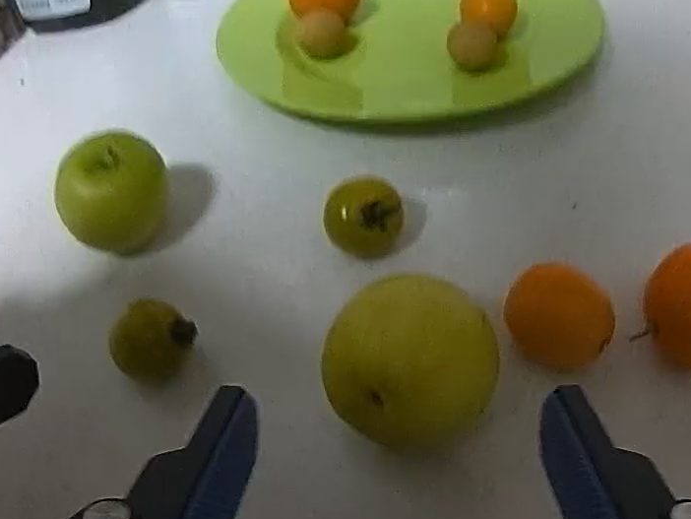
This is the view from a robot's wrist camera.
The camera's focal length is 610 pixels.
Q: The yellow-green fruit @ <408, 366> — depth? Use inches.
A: The depth is 5.9 in.
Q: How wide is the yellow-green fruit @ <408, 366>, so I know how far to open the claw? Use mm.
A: I'd put it at 46 mm.
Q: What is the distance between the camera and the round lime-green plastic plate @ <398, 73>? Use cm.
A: Roughly 30.9 cm from the viewpoint.
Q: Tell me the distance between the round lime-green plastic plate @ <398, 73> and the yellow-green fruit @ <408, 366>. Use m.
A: Straight line: 0.197 m.
